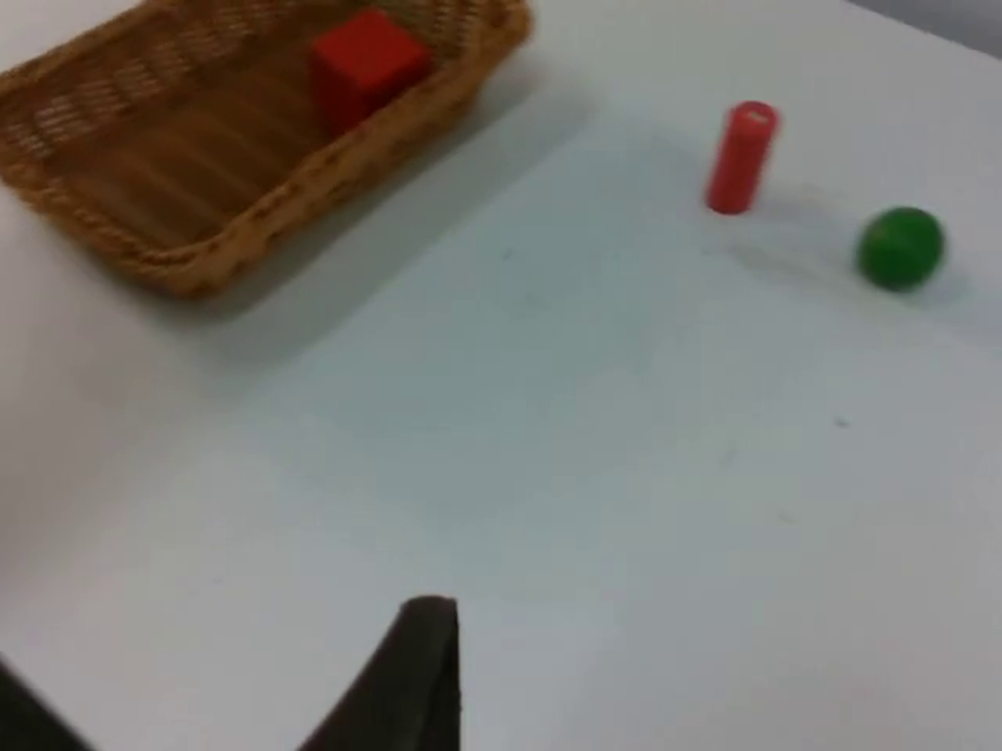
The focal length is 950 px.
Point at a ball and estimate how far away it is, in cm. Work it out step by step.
Pixel: (901, 249)
Edges: (887, 290), (914, 208)
Size in pixels = √((914 − 887)² + (290 − 208)²) = 86 px
Physical size ≈ 4.4 cm
Depth = focal length × physical size ÷ size in pixels = 950 × 4.4 ÷ 86 = 48.6 cm
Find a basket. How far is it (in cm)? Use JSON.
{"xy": [205, 266], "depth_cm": 45.4}
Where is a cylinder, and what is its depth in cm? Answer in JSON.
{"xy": [739, 157], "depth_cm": 52.2}
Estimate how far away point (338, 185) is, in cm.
51.9
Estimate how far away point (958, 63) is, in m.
0.648
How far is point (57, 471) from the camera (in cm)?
44.7
